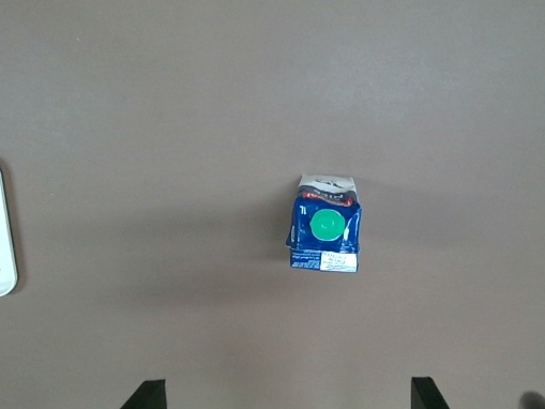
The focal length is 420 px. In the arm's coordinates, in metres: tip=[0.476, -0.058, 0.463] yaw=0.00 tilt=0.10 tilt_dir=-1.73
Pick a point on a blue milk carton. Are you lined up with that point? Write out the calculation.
Blue milk carton: at (321, 242)
Going straight down, the gripper lands at: (306, 237)
Offset right in the image ≈ 0.015 m
Offset up in the image ≈ -0.005 m
Image right, in the arm's axes = (cos(yaw), sin(yaw)) = (cos(0.00), sin(0.00)) = (1.000, 0.000)
Image up, in the arm's axes = (-sin(yaw), cos(yaw)) = (0.000, 1.000)
Move = offset right × image right + offset up × image up = 0.015 × (1.000, 0.000) + (-0.005) × (0.000, 1.000) = (0.015, -0.005) m
Goal = tip + move = (0.476, -0.058) + (0.015, -0.005) = (0.491, -0.063) m
Length of the move = √(0.015² + (-0.005)²) = 0.016 m
Lined up (within 0.02 m)? 0.016 < 0.02, so yes
